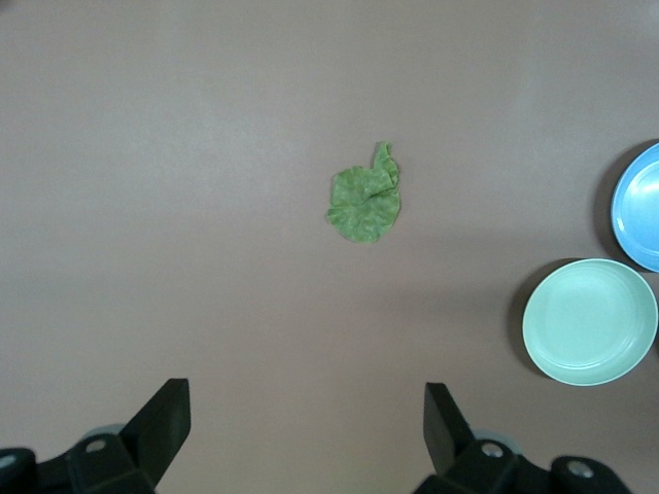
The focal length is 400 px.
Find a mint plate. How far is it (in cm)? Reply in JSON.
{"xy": [589, 322], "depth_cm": 61.4}
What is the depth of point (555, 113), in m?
0.579
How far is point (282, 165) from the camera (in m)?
0.601
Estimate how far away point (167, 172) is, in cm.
60.7
